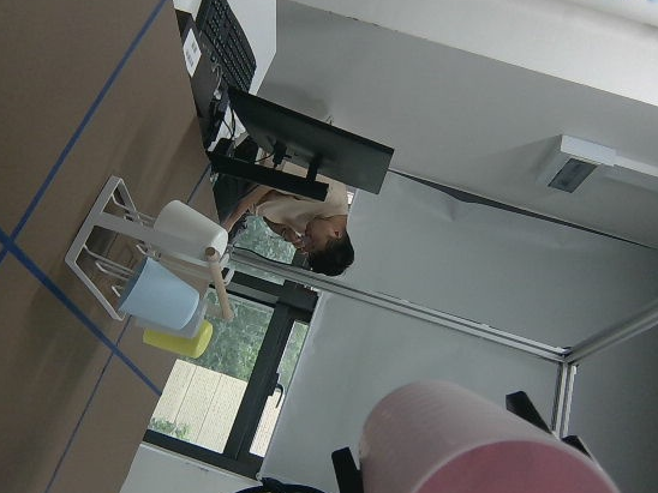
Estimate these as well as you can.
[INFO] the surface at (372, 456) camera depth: 308 millimeters.
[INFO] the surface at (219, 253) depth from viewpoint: 702 millimeters.
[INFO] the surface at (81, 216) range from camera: 693 millimeters.
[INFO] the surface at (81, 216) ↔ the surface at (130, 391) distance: 492 millimeters.
